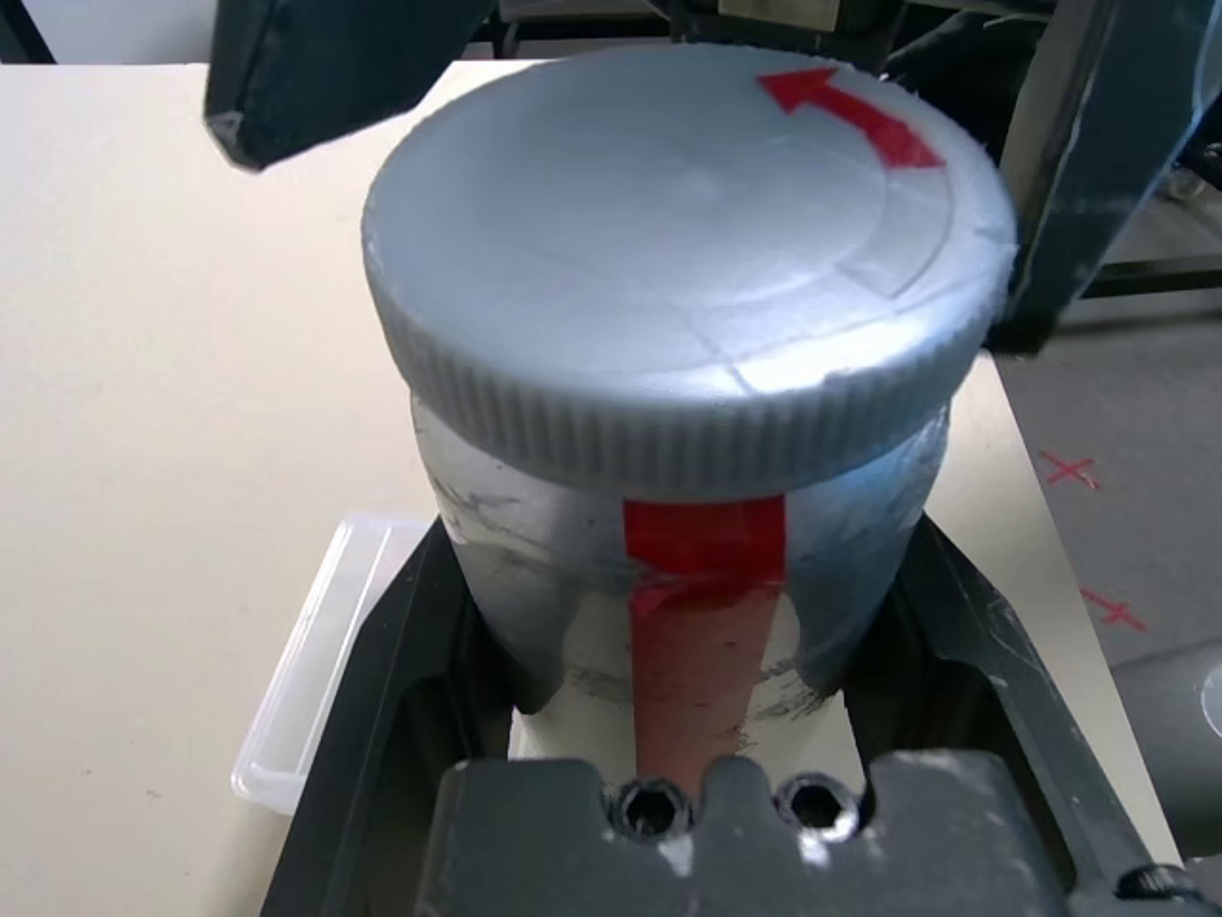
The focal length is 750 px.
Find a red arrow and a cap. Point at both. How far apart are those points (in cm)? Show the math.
Red arrow: pixel (902, 148), depth ~ 6.7 cm
Cap: pixel (684, 272), depth ~ 5.9 cm
Gap across the image ~ 2.4 cm
Depth gap = 6.7 - 5.9 = 0.8 cm
Distance = sqrt(gap across the image**2 + depth gap**2) = sqrt(2.4**2 + 0.8**2) = 2.5 cm
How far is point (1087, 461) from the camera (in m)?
1.121
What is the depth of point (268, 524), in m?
0.296
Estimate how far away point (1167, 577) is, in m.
0.984
